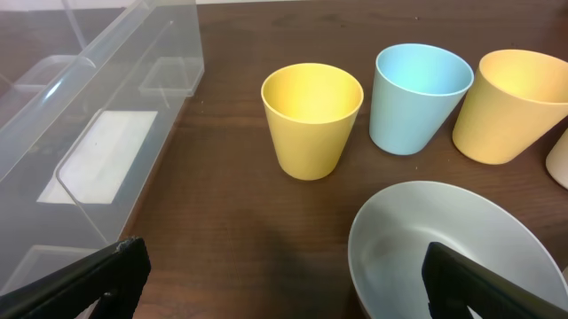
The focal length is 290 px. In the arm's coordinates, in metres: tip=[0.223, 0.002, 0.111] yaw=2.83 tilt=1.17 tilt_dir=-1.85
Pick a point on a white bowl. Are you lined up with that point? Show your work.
White bowl: pixel (419, 213)
Going straight down, the gripper lands: below the picture
Gap right in the picture: about 0.098 m
Gap up in the picture: about 0.079 m
Picture right, in the arm's axes = (cos(yaw), sin(yaw)) = (cos(2.83), sin(2.83)) = (-0.952, 0.307)
Picture up, in the arm's axes = (-sin(yaw), cos(yaw)) = (-0.307, -0.952)
Move = gap right * picture right + gap up * picture up = 0.098 * (-0.952, 0.307) + 0.079 * (-0.307, -0.952) = (-0.118, -0.045) m
New position = tip + move = (0.223, 0.002) + (-0.118, -0.045) = (0.105, -0.043) m
Distance to move = sqrt((-0.118)^2 + (-0.045)^2) = 0.126 m
Lined up (within 0.02 m)? 0.126 >= 0.02, so no
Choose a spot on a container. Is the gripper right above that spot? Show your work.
Container: pixel (101, 65)
Going straight down, the gripper lands: below the picture
Gap right in the picture: about -0.107 m
Gap up in the picture: about 0.115 m
Picture right, in the arm's axes = (cos(yaw), sin(yaw)) = (cos(2.83), sin(2.83)) = (-0.952, 0.307)
Picture up, in the arm's axes = (-sin(yaw), cos(yaw)) = (-0.307, -0.952)
Move = gap right * picture right + gap up * picture up = -0.107 * (-0.952, 0.307) + 0.115 * (-0.307, -0.952) = (0.067, -0.142) m
New position = tip + move = (0.223, 0.002) + (0.067, -0.142) = (0.290, -0.140) m
Distance to move = sqrt(0.067^2 + (-0.142)^2) = 0.157 m
Lined up (within 0.02 m)? 0.157 >= 0.02, so no
